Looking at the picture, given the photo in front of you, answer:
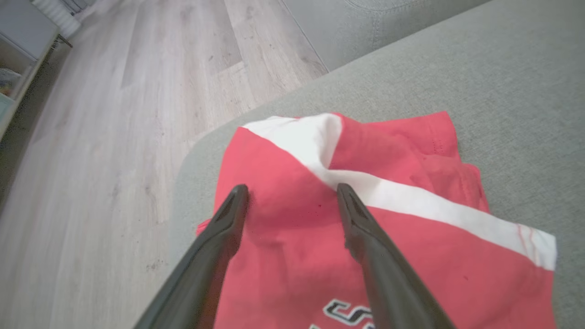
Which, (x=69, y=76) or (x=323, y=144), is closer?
(x=323, y=144)

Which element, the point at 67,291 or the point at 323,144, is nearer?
the point at 323,144

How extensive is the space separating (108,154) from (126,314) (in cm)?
80.2

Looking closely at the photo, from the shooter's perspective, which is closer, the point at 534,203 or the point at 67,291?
the point at 534,203

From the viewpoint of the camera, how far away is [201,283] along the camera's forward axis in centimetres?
6.1

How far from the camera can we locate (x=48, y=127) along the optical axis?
1.535 meters

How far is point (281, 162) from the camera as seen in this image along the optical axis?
114 millimetres

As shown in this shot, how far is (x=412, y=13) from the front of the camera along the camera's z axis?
1.254 ft

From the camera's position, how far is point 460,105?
0.712 ft

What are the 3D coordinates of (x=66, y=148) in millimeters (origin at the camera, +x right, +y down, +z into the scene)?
(-1369, -159, 1290)

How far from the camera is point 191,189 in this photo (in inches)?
11.57

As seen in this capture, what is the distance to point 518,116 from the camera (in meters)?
0.192

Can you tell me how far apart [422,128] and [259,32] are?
1.205m

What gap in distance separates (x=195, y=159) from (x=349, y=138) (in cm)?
25.5

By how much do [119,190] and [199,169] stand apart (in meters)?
0.914

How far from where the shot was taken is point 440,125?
193 millimetres

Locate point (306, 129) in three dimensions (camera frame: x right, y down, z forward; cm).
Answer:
(0.8, -2.5, 12.3)

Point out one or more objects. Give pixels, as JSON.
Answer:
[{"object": "garment", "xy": [411, 256]}]
